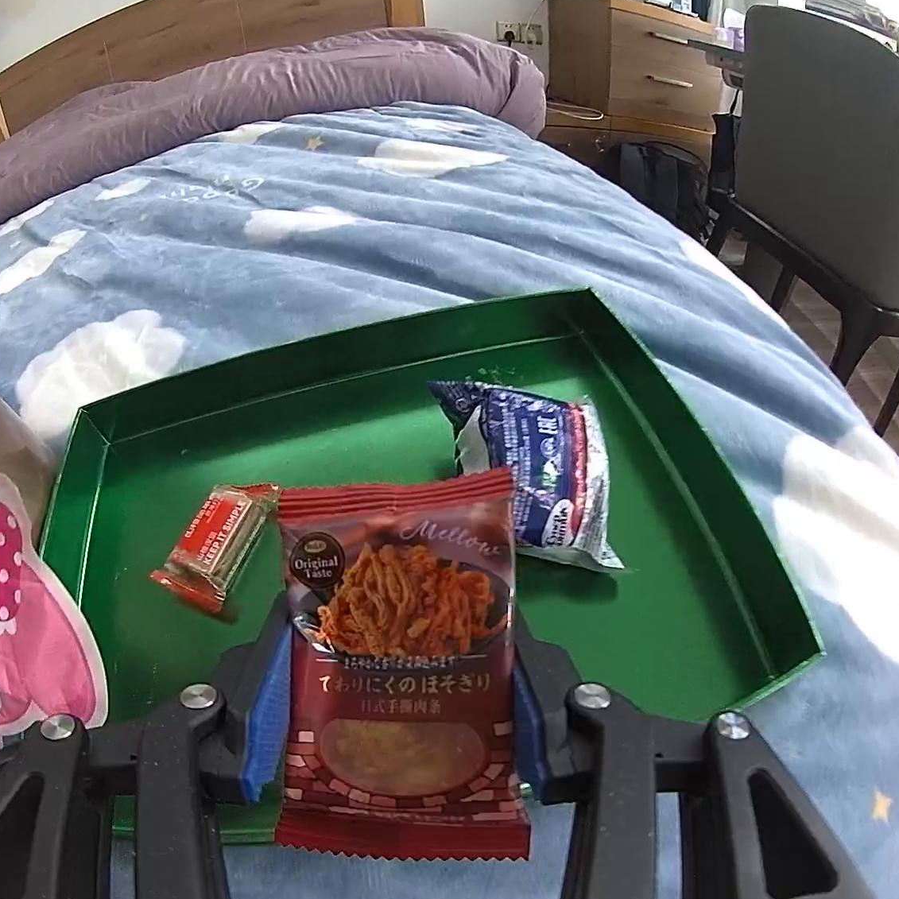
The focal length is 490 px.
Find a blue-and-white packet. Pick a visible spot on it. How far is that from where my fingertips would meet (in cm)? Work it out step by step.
Where the fingertips would meet: pixel (397, 611), depth ≈ 12.9 cm
Blue-and-white packet: pixel (536, 470), depth ≈ 16.5 cm
Ahead = object depth − fingertip depth = 16.5 − 12.9 = 3.6 cm
Right of the fingertips ≈ 4.8 cm
Down from the fingertips ≈ -3.9 cm
Straight-line distance = √(ahead² + right² + down²) = √(3.6² + 4.8² + (-3.9)²) = 7.2 cm
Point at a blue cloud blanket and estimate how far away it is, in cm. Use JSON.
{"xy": [329, 247], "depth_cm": 35.1}
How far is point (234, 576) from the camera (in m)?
0.195
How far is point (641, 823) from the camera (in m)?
0.047
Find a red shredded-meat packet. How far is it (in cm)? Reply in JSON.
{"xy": [401, 660], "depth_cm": 9.5}
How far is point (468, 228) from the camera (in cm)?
35.2
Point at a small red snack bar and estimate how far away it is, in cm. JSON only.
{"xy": [214, 545], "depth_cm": 18.8}
